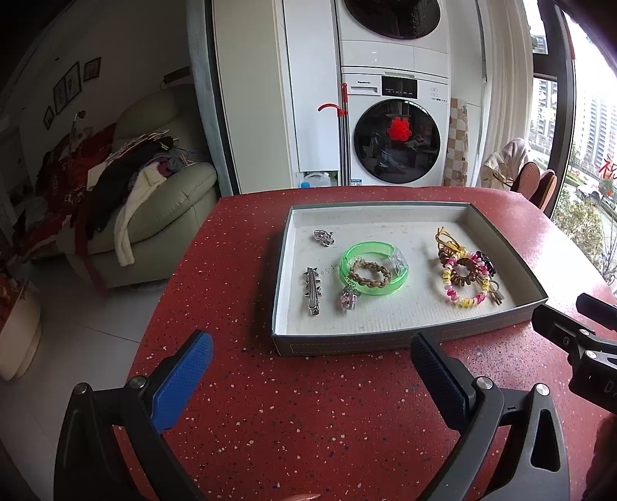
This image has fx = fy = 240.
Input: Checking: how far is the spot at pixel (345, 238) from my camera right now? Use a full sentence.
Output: The camera sees the spot at pixel (345, 238) at a depth of 315 mm.
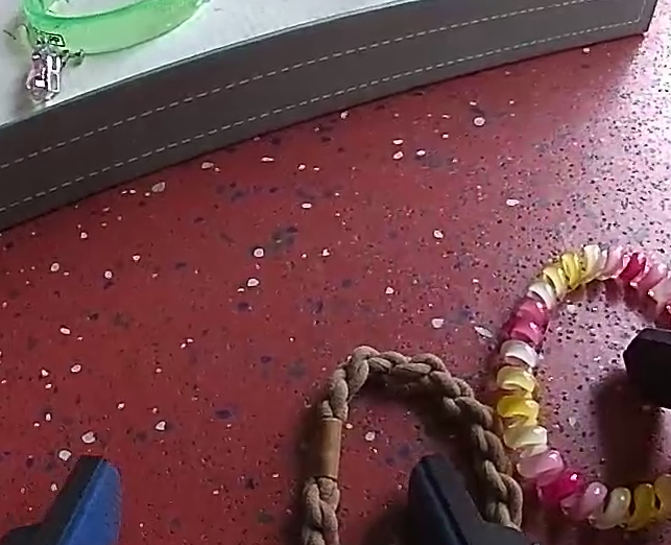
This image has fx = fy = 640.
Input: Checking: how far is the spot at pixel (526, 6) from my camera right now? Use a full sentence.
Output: The camera sees the spot at pixel (526, 6) at a depth of 190 mm.
